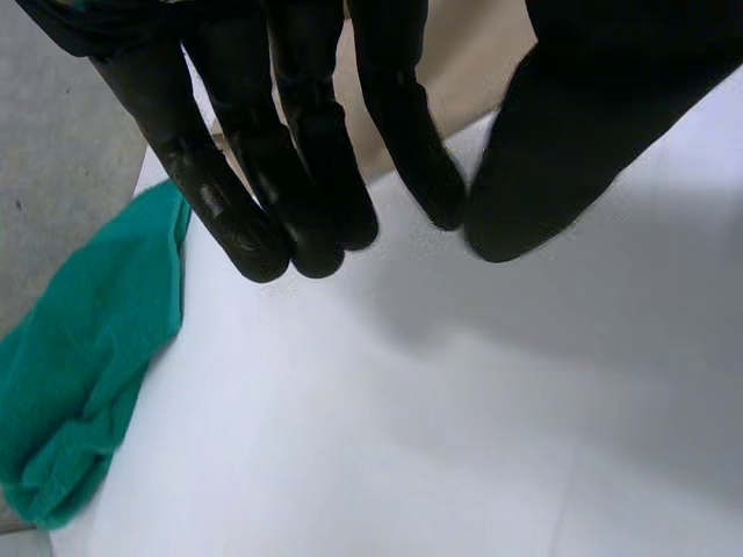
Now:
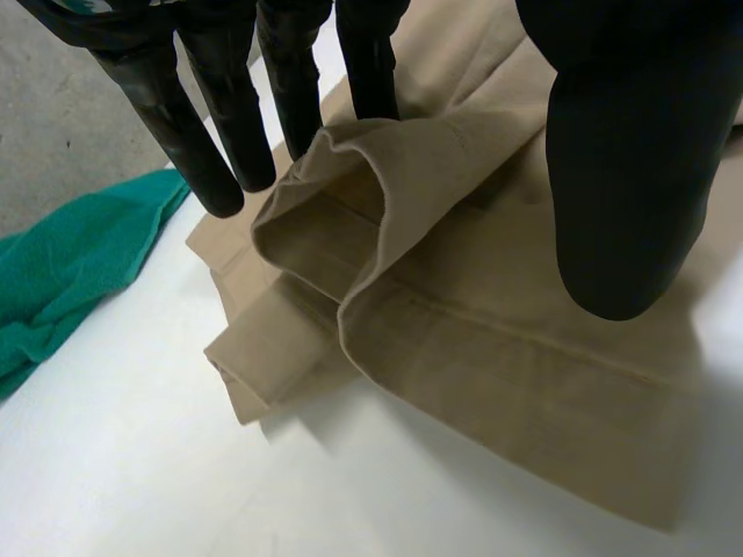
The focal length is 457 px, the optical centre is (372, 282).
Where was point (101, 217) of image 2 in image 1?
[106, 270]
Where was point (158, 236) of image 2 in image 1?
[183, 264]
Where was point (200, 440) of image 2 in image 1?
[417, 485]
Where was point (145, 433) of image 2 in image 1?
[322, 497]
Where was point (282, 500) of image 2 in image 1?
[623, 531]
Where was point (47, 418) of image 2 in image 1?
[164, 513]
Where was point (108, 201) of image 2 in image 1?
[105, 248]
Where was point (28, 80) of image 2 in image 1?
out of view
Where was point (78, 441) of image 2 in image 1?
[227, 530]
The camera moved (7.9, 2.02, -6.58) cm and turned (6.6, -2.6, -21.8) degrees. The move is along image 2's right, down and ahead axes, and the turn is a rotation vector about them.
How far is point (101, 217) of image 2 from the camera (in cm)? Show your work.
Same point in image 1: (106, 270)
Lens distortion: small
Without the rotation = (106, 270) rotated by (-6.6, 2.6, 21.8) degrees = (148, 230)
Shift in x = 148 − 101 = 47 px
Pixels from centre = 148 − 372 = -224 px
Depth = (focal length × move right − pixels from centre × move ahead) ÷ shift = (457 × 7.9 − (-224) × (-6.58)) ÷ 47 = (3610.3 − 1473.92) ÷ 47 = 2136.38 ÷ 47 = 45.5 cm
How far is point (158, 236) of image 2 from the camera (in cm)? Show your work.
Same point in image 1: (183, 264)
Lens distortion: small
Without the rotation = (183, 264) rotated by (-6.6, 2.6, 21.8) degrees = (217, 252)
Shift in x = 217 − 158 = 59 px
Pixels from centre = 217 − 372 = -155 px
Depth = (focal length × move right − pixels from centre × move ahead) ÷ shift = (457 × 7.9 − (-155) × (-6.58)) ÷ 59 = (3610.3 − 1019.9) ÷ 59 = 2590.4 ÷ 59 = 43.9 cm
